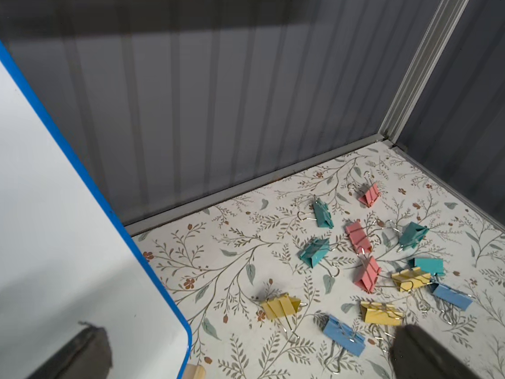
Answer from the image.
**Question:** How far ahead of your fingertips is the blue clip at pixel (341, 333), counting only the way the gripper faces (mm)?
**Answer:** approx. 192 millimetres

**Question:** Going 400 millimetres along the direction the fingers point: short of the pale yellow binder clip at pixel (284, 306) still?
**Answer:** no

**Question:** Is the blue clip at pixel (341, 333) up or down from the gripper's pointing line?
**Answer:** down

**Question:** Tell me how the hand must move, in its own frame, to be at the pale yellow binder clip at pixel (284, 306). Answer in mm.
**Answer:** right: 47 millimetres / down: 224 millimetres / forward: 202 millimetres

